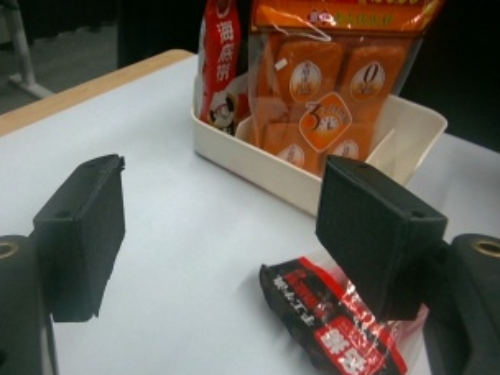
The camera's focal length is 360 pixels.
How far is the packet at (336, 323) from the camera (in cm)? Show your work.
True size ≈ 10.6 cm
Endpoints: (261, 287), (400, 354)
Size in the image = √((400 - 261)² + (354 - 287)²) = 154 px
Depth = focal length × true size / size in the image = 360 × 10.6 / 154 = 24.8 cm
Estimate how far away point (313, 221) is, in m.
0.360
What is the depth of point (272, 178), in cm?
36.1
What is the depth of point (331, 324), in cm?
26.6
